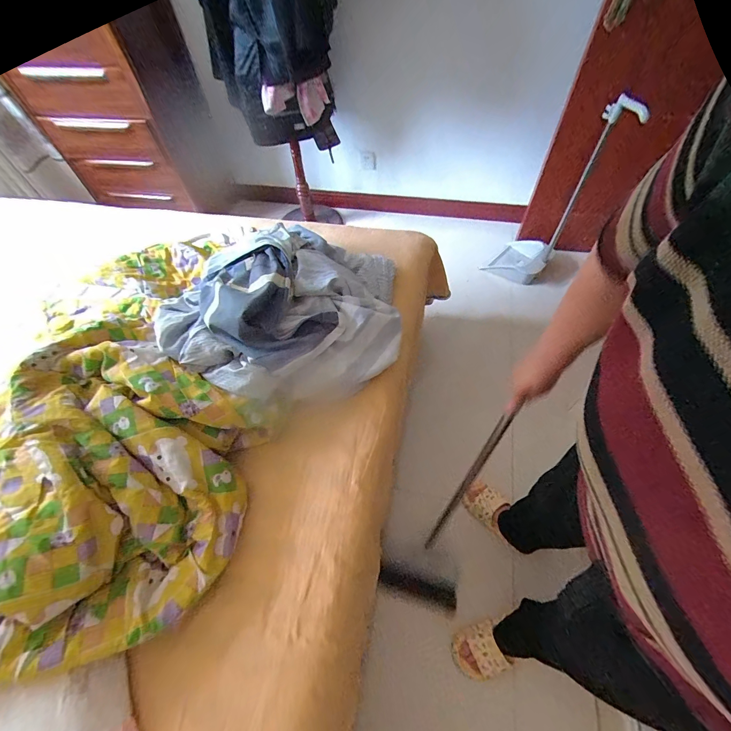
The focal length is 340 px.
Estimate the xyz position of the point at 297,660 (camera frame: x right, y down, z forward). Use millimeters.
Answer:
(-109, 471, 544)

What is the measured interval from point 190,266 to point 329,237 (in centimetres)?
41.4

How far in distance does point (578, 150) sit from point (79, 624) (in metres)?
1.95

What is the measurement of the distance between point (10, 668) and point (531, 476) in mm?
1186

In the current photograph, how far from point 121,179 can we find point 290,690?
2.45 metres

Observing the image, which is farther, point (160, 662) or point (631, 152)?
point (631, 152)

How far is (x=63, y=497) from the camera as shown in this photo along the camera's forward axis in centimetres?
53.4

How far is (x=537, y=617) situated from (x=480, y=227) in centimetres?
167.5

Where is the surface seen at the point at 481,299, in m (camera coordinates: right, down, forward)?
(0.565, -0.322, 1.664)

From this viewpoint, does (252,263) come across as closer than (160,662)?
No

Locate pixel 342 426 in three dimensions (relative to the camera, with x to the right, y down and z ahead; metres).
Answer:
(-0.053, 0.143, 0.797)

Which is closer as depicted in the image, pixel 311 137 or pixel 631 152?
pixel 631 152

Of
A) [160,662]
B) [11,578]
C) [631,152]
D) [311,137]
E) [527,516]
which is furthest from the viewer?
[311,137]

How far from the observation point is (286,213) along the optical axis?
6.556ft

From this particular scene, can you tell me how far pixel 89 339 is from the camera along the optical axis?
28.08 inches

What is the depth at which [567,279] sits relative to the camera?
166.4cm

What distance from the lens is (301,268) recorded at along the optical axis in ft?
2.44

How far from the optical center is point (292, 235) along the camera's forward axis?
2.740 ft

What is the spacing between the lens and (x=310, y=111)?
156.2cm

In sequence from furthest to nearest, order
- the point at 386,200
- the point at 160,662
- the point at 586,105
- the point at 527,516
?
the point at 386,200, the point at 586,105, the point at 527,516, the point at 160,662

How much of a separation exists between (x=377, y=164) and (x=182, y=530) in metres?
1.93

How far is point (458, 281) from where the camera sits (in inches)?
66.75

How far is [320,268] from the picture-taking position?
2.508 feet
